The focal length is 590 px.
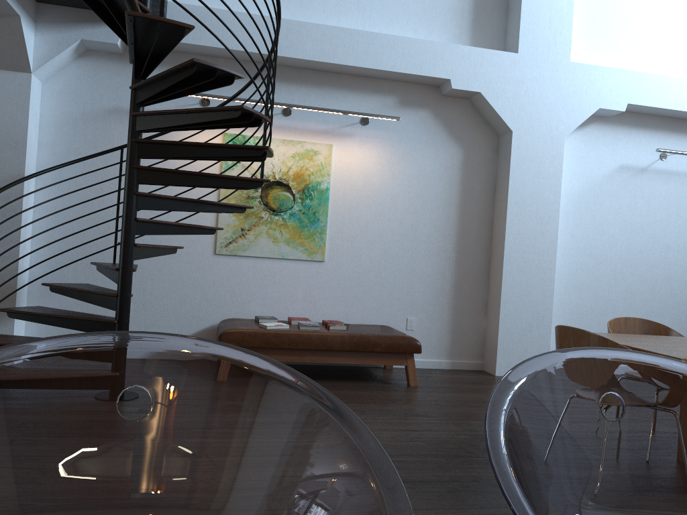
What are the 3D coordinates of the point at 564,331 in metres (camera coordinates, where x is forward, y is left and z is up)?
(3.25, -1.21, -0.41)

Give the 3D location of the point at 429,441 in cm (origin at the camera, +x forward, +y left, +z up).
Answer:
(374, -54, -116)

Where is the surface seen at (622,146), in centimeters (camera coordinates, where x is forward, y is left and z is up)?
(676, -317, 126)

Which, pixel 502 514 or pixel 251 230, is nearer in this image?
pixel 502 514

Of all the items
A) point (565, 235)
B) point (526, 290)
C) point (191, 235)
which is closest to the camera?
point (191, 235)

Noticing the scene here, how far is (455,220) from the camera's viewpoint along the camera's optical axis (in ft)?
20.9

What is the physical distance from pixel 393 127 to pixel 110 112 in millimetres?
2795

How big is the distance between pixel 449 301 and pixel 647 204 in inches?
104

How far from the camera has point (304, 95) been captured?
6022 mm

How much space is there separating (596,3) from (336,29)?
10.2 feet

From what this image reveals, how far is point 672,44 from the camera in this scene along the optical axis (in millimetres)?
6876

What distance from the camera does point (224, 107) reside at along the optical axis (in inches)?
152

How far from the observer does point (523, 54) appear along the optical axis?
6173mm

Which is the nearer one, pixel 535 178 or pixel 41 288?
pixel 41 288

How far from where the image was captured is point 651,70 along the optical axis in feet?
22.4

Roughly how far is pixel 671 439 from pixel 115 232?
16.4 ft

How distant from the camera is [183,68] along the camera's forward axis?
365 centimetres

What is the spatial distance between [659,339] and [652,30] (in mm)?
4718

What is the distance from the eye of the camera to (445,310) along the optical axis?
6360mm

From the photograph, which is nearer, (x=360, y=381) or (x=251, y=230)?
(x=360, y=381)

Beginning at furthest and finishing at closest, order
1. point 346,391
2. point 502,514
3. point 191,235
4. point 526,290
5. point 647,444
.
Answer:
point 526,290, point 191,235, point 346,391, point 502,514, point 647,444

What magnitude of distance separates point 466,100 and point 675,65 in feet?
8.65

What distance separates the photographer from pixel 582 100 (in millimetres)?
6319
